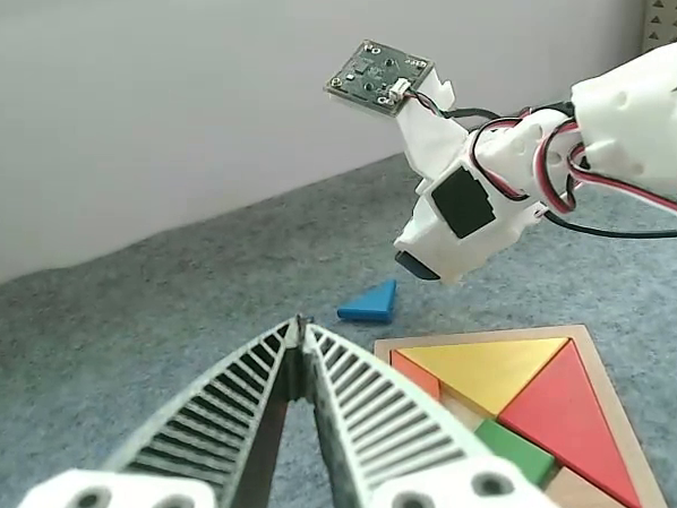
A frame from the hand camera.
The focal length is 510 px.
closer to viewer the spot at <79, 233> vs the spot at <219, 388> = The spot at <219, 388>
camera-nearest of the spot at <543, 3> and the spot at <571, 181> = The spot at <571, 181>
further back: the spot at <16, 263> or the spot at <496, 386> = The spot at <16, 263>
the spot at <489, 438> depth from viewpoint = 9.8 inches
